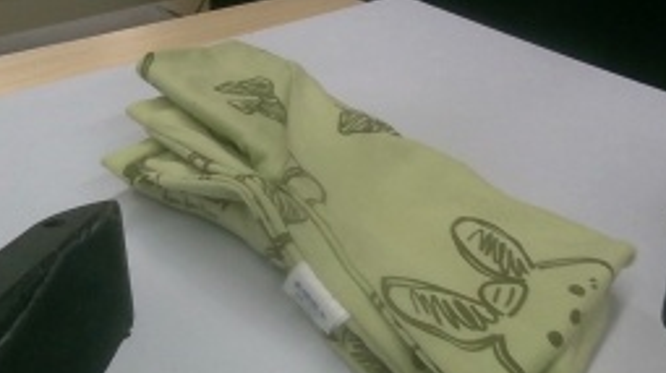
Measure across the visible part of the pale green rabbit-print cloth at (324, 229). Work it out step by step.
Real size ~ 20.3 cm
Endpoints: (148, 134), (584, 371)
Size in pixels = sqrt((584 - 148)**2 + (371 - 134)**2) = 496 px
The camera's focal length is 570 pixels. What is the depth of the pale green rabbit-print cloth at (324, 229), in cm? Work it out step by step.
Depth = focal length * real size / size in pixels = 570 * 20.3 / 496 = 23.3 cm
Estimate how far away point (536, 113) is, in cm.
39.1
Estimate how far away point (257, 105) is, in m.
0.26
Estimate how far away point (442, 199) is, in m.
0.26
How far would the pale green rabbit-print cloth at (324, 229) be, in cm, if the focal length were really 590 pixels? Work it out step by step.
Depth = focal length * real size / size in pixels = 590 * 20.3 / 496 = 24.1 cm
